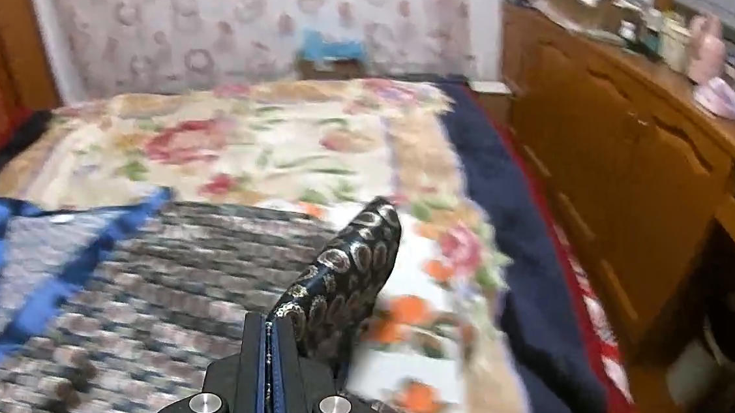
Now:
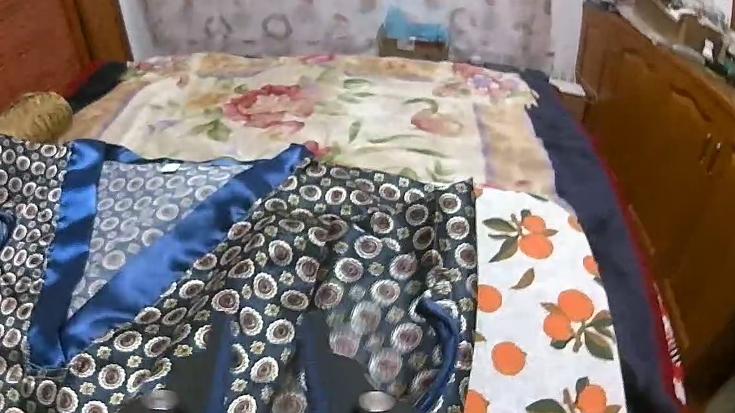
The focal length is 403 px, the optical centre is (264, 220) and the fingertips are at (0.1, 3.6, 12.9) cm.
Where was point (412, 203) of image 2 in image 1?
[256, 232]
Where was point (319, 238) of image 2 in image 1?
[167, 270]
